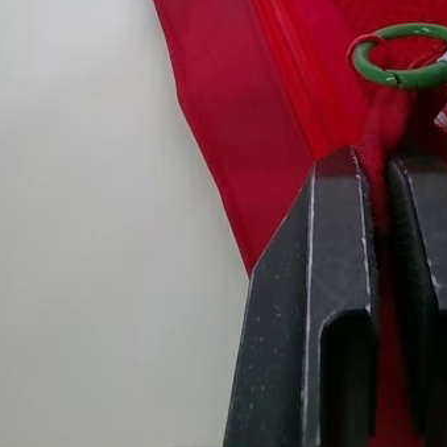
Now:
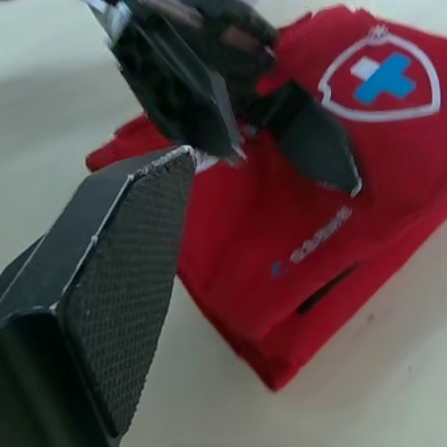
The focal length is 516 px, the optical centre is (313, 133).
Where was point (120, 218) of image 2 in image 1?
on the gripper
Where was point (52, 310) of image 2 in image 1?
on the gripper
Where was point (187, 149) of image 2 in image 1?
on the gripper
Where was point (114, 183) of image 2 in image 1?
on the gripper
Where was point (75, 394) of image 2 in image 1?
on the gripper
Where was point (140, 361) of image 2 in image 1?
on the gripper
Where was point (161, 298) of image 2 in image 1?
on the gripper
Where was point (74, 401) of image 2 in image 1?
on the gripper
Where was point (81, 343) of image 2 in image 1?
on the gripper
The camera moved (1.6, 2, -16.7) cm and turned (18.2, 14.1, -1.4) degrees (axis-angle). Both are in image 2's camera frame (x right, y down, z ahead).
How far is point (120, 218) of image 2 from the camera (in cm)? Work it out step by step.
Match in image 1: it moves with the camera, so can't triangulate
Estimated depth ≈ 6.9 cm
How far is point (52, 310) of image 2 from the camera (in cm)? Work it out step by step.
Match in image 1: it moves with the camera, so can't triangulate
Estimated depth ≈ 5.6 cm
